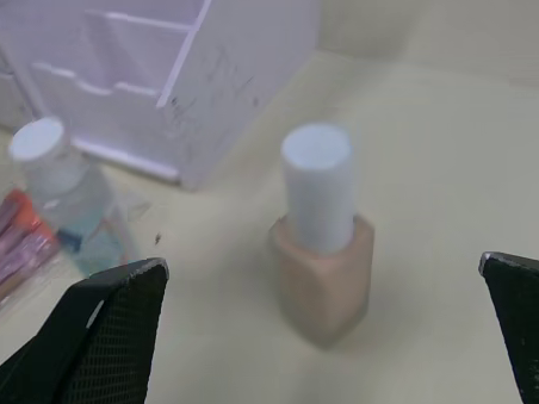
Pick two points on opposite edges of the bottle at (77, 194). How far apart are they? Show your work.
Physical span ≈ 3.0 cm
Opposite edges: (41, 215), (105, 179)
Apparent span = sqrt((105 - 41)^2 + (215 - 179)^2) = 73 px
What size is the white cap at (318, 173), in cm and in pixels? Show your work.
Physical span ≈ 4.9 cm
Opposite edges: (315, 124), (324, 254)
Apparent span = sqrt((324 - 315)^2 + (254 - 124)^2) = 130 px
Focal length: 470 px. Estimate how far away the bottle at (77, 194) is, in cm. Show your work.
Depth = focal length * physical span / apparent span = 470 * 3.0 / 73 = 19.3 cm
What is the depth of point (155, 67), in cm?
31.2
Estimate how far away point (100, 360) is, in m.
0.07
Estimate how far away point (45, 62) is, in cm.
29.6
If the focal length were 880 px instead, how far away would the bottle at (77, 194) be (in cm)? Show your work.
Depth = focal length * physical span / apparent span = 880 * 3.0 / 73 = 36.2 cm
